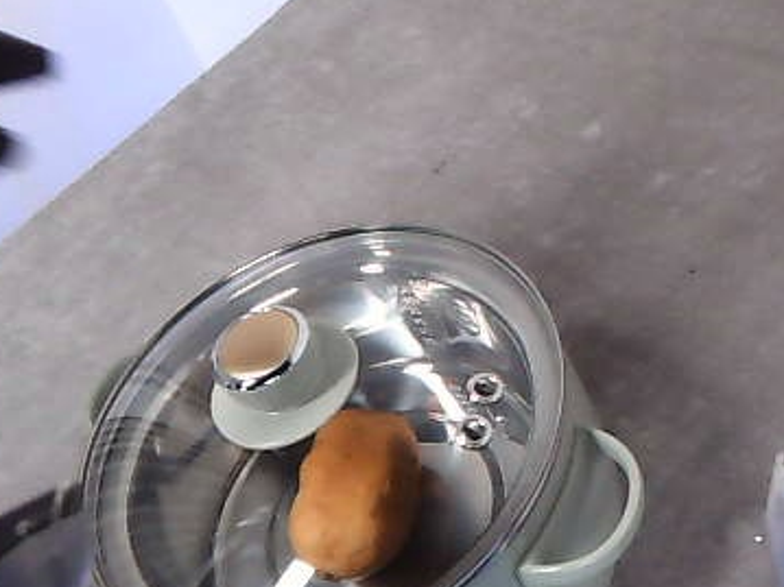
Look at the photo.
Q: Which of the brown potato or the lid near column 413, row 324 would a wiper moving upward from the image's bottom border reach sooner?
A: the brown potato
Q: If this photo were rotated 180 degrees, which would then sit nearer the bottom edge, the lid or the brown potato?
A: the lid
